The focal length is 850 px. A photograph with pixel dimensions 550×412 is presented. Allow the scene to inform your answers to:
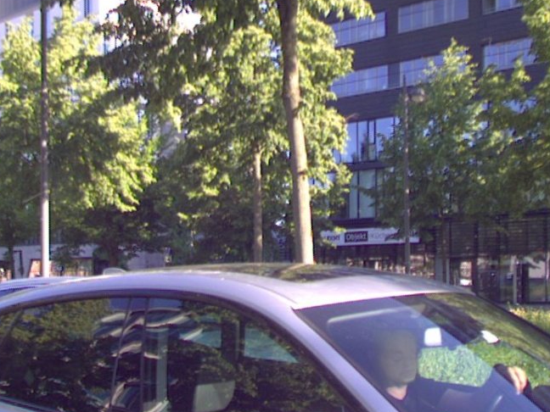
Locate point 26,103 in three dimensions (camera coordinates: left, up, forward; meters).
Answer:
(8.66, 3.45, 29.27)

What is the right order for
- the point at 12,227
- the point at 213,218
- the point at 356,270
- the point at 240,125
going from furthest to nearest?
the point at 12,227
the point at 213,218
the point at 240,125
the point at 356,270

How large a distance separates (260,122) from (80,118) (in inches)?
337

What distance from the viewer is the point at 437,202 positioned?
3279 cm

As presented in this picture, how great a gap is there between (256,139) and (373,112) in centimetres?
2844

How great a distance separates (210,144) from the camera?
25206mm

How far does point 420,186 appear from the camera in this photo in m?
33.1

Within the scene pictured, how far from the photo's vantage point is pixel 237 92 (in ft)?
87.8

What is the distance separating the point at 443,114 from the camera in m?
33.3

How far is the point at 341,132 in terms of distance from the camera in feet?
90.0

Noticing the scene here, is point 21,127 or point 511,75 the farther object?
point 21,127

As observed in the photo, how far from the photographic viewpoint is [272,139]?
25.3 m

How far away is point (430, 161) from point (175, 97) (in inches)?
874

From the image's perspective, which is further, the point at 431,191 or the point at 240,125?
the point at 431,191

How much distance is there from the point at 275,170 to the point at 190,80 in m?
16.6

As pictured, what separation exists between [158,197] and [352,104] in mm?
14694

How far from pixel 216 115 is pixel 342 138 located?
440 centimetres

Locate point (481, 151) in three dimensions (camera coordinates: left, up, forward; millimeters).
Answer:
(-7815, 1996, 32916)

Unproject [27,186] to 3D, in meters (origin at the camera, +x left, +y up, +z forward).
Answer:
(9.09, 0.67, 30.67)

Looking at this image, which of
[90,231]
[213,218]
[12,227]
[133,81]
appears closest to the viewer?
[133,81]

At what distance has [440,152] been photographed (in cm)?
3145

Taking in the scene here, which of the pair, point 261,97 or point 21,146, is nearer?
point 261,97

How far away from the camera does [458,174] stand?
107ft
